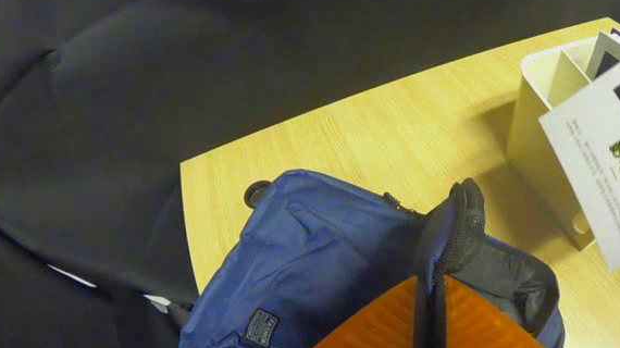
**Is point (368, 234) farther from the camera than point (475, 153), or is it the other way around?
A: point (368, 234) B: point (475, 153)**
B

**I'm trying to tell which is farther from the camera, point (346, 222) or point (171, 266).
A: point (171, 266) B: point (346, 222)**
A

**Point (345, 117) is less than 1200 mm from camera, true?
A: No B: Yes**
B

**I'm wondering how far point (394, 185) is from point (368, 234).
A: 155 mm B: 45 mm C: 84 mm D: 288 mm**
A

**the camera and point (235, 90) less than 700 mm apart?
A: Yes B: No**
A

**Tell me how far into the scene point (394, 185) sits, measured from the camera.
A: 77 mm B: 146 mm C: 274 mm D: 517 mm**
D

